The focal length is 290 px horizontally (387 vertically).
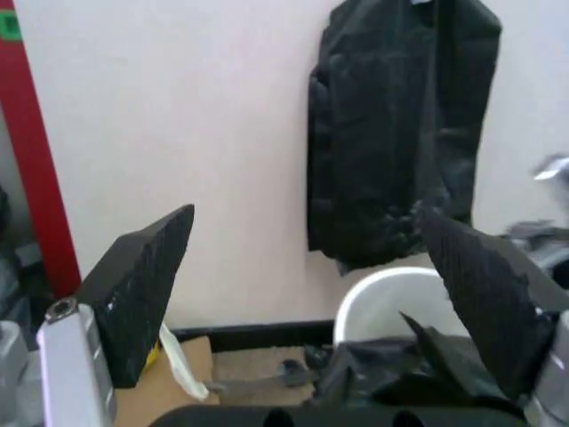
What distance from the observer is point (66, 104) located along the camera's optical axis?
0.47m

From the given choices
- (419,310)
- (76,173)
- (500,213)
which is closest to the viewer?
(419,310)

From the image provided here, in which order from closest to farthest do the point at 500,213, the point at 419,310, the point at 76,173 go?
the point at 419,310 → the point at 76,173 → the point at 500,213

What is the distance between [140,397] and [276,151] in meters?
0.40

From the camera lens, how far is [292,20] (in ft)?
1.52

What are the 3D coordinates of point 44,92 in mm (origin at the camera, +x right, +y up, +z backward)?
(-388, 152, -463)

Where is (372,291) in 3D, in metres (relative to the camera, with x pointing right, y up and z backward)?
(0.123, -0.077, -0.397)

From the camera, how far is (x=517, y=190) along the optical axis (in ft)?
1.95

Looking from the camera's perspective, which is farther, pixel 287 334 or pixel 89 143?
pixel 287 334

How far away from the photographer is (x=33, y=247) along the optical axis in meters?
0.71

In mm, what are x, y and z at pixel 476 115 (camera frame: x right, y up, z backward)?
(333, 131, -494)

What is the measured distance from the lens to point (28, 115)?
57.9cm

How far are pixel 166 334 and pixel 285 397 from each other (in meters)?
0.25

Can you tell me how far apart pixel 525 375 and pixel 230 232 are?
52.0cm

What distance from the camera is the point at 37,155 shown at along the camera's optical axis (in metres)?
0.60

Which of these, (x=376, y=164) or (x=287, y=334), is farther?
(x=287, y=334)

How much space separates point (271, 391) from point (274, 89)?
0.44m

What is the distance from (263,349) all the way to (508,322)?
0.62 m

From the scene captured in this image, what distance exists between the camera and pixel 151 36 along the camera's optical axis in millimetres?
452

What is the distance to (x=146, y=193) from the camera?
529 millimetres

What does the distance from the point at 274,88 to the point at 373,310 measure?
0.31 meters

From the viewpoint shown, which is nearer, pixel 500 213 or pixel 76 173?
pixel 76 173

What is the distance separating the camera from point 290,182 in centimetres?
54.8
